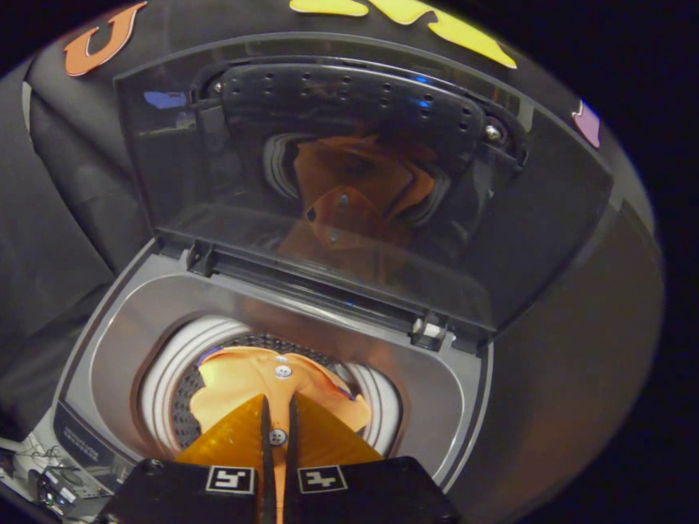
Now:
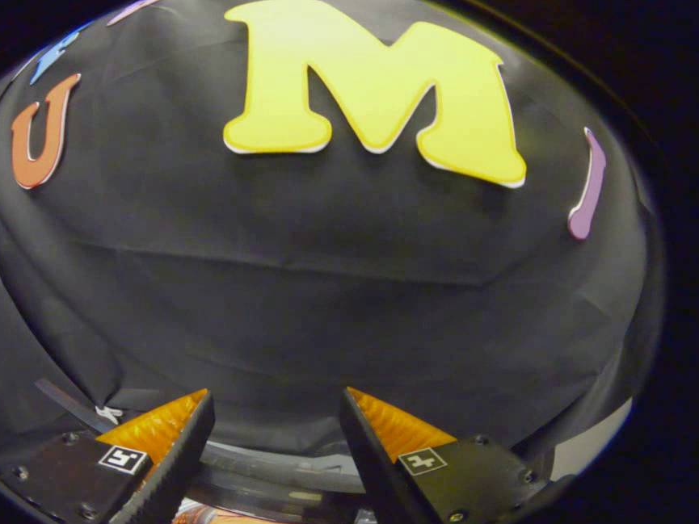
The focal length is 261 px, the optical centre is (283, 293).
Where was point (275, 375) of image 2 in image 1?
hidden
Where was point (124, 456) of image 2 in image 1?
on the gripper
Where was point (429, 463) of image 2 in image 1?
on the gripper
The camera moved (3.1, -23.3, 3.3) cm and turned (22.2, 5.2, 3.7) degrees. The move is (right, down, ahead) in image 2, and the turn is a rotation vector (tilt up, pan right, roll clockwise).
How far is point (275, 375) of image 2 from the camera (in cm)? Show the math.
Same point in image 1: hidden, so can't triangulate
Depth ~ 49.1 cm
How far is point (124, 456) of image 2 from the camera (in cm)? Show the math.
Same point in image 1: it moves with the camera, so can't triangulate
Depth ~ 6.3 cm
